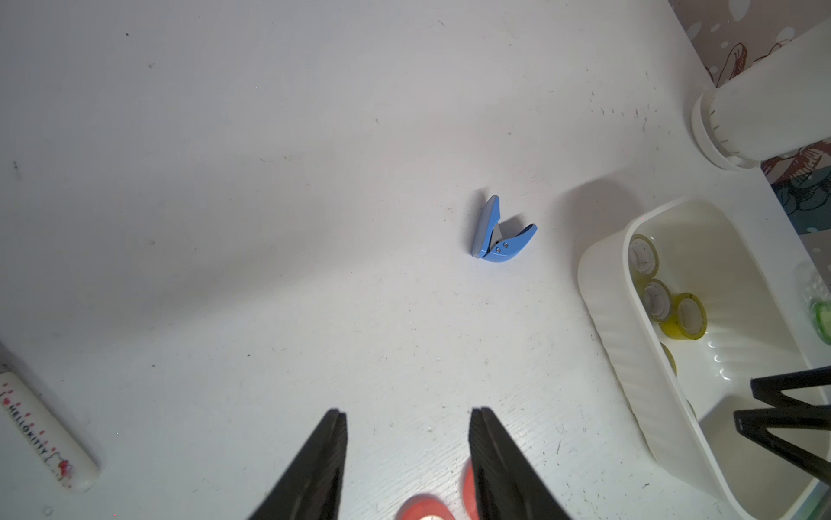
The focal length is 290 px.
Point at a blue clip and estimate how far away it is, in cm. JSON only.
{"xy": [494, 248], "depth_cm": 26.2}
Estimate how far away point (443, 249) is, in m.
0.27
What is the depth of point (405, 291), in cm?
25.6
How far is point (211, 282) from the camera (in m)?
0.22
